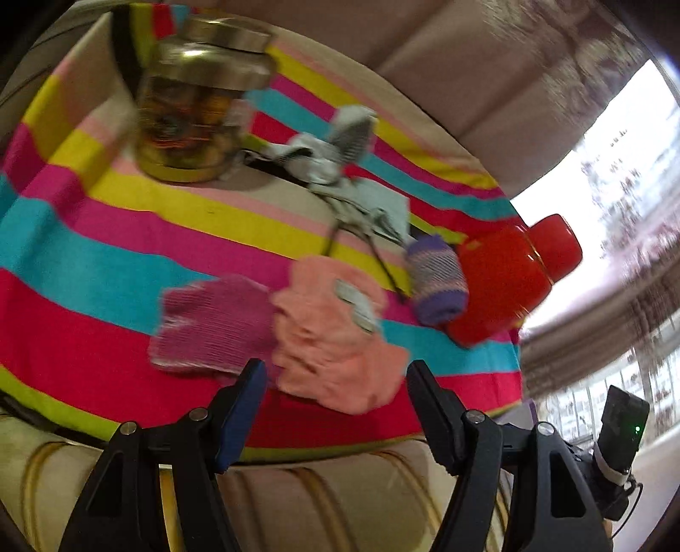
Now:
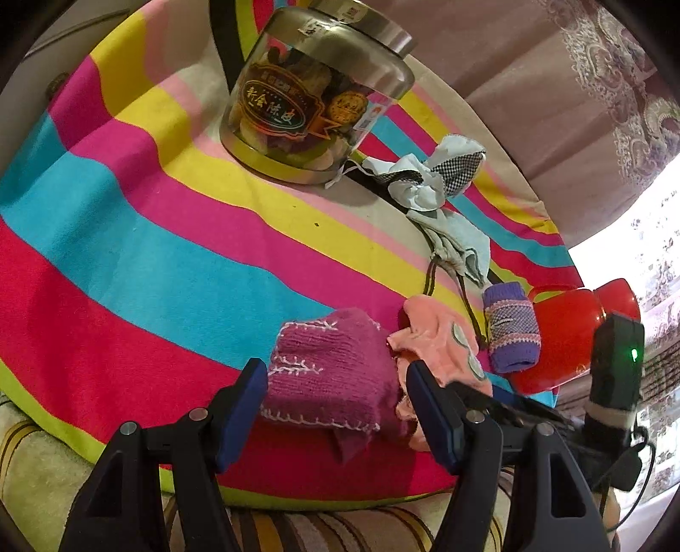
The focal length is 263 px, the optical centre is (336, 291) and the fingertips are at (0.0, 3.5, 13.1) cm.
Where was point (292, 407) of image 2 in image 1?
[173, 354]
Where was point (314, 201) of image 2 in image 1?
[209, 194]
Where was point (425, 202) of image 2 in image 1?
[325, 174]
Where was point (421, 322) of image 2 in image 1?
[301, 282]
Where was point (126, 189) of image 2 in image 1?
[60, 214]
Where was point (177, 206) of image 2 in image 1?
[96, 219]
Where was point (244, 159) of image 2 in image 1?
[150, 171]
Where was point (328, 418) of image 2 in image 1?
[200, 361]
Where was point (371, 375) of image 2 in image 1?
[242, 327]
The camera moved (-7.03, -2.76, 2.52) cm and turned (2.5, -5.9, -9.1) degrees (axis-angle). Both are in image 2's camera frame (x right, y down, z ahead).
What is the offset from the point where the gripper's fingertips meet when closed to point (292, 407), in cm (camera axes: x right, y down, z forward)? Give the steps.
Match in image 1: (173, 354)
Lens distortion: too large to triangulate
Depth ~ 12.0 cm
Right of the camera ~ -2.2 cm
Down from the camera ~ 5.7 cm
Offset = (right, down, depth) - fingertips = (-2.2, 5.7, 12.0) - (0.0, 3.5, 13.1) = (-2.2, 2.2, -1.1) cm
Between the fingers? no
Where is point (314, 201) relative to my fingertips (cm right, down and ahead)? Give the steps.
Match in image 1: (209, 194)
Lens distortion: too large to triangulate
Depth ~ 23.2 cm
Right of the camera ~ -2.0 cm
Down from the camera ~ -8.3 cm
Offset = (right, down, depth) - fingertips = (-2.0, -8.3, 23.2) - (0.0, 3.5, 13.1) = (-2.0, -11.8, 10.1) cm
Between the fingers? no
